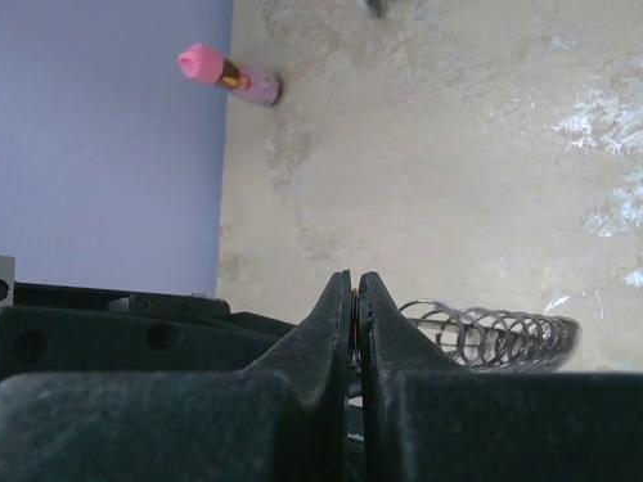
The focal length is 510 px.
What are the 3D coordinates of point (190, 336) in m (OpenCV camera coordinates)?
(-0.039, 0.028, 0.155)

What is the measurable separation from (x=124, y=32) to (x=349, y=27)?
311 millimetres

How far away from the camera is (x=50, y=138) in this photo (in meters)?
0.620

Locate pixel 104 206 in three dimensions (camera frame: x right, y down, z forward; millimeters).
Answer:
(-273, -44, 660)

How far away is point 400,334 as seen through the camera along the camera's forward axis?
96 millimetres

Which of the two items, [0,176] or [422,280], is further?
[0,176]

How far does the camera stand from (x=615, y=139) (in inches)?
15.08

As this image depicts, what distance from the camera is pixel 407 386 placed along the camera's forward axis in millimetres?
38

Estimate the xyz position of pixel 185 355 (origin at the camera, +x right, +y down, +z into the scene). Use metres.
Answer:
(-0.040, 0.034, 0.153)

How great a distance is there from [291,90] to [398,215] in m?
0.249

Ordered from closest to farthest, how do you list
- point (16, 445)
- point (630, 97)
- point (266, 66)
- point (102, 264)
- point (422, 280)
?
1. point (16, 445)
2. point (630, 97)
3. point (422, 280)
4. point (102, 264)
5. point (266, 66)

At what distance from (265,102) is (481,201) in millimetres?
337

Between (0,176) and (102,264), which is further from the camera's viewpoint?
(102,264)

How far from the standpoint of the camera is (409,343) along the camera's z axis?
0.092 meters

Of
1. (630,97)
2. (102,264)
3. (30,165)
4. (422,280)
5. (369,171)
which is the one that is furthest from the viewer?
(102,264)

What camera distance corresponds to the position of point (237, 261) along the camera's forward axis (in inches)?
27.95

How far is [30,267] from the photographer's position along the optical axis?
0.597m

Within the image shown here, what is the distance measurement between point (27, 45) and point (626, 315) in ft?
2.248

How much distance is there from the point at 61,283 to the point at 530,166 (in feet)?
1.760

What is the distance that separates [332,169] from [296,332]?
0.512m

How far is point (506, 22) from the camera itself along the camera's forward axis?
0.458 m

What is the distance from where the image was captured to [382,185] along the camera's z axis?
546 millimetres

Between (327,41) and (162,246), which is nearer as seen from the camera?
(327,41)
